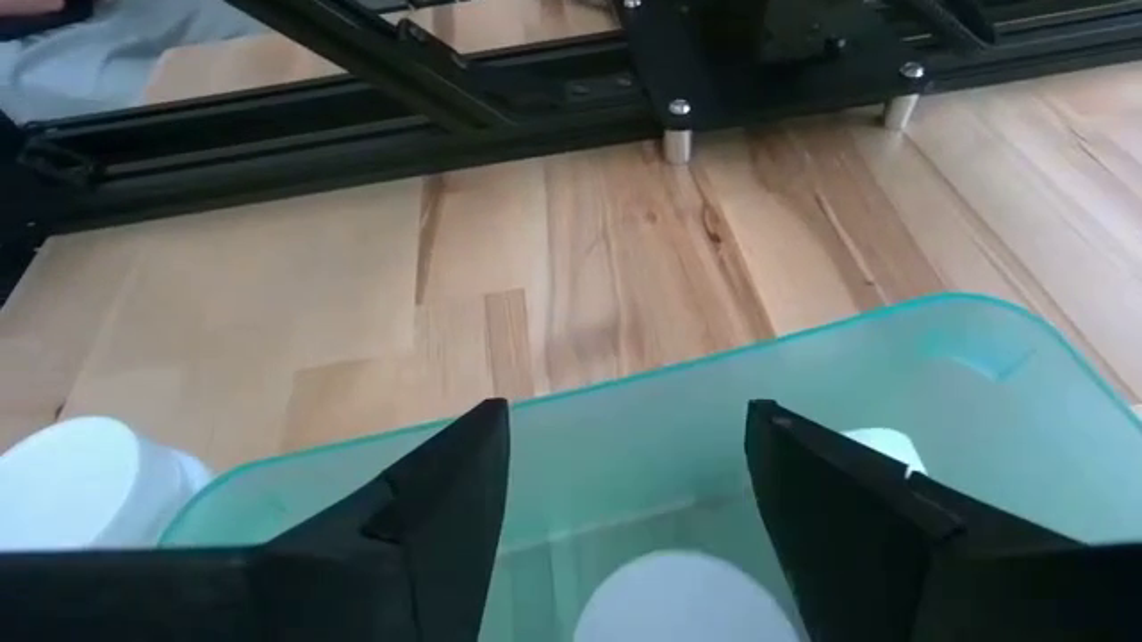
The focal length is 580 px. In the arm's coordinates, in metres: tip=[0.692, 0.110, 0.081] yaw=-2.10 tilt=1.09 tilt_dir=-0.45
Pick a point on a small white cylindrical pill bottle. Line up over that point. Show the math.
Small white cylindrical pill bottle: pixel (687, 598)
Going straight down, the gripper lands at: (656, 555)
Offset right in the picture ≈ 0.006 m
Offset up in the picture ≈ -0.031 m
Picture right, in the arm's axes = (cos(yaw), sin(yaw)) = (cos(-2.10), sin(-2.10)) = (-0.505, -0.863)
Picture up, in the arm's axes = (-sin(yaw), cos(yaw)) = (0.863, -0.505)
Move = offset right × picture right + offset up × picture up = 0.006 × (-0.505, -0.863) + (-0.031) × (0.863, -0.505) = (-0.030, 0.010) m
New position = tip + move = (0.692, 0.110) + (-0.030, 0.010) = (0.662, 0.120) m
Distance to move = √((-0.030)² + 0.010²) = 0.032 m
Lined up to begin with (within 0.02 m)? 0.032 ≥ 0.02, so no
